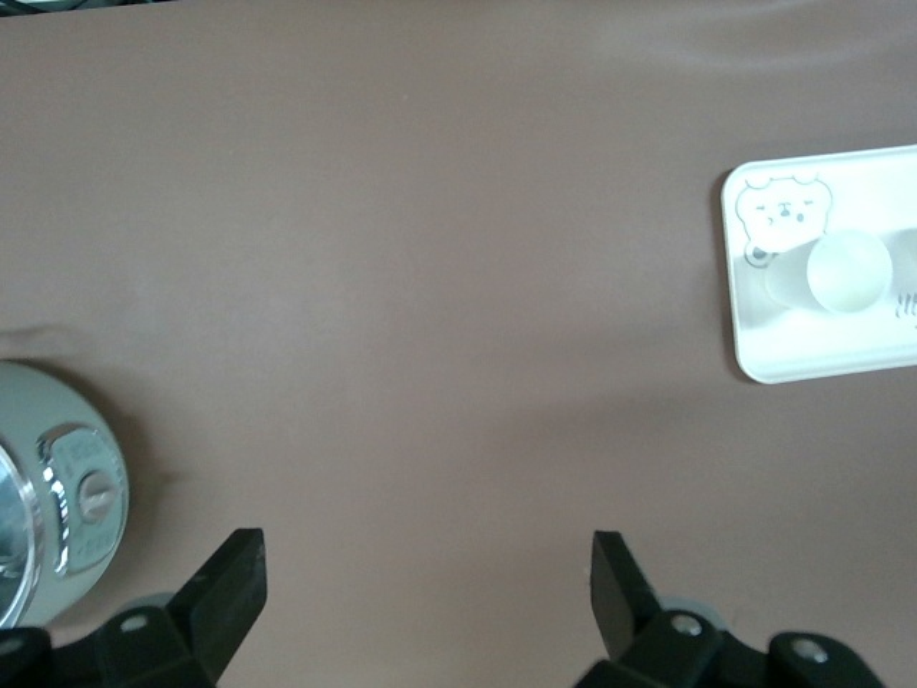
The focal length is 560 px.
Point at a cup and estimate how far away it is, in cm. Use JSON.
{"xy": [838, 273], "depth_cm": 48.0}
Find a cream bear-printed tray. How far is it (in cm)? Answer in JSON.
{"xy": [781, 204], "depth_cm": 56.0}
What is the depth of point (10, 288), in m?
0.52
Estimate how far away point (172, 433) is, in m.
0.54
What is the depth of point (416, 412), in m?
0.55
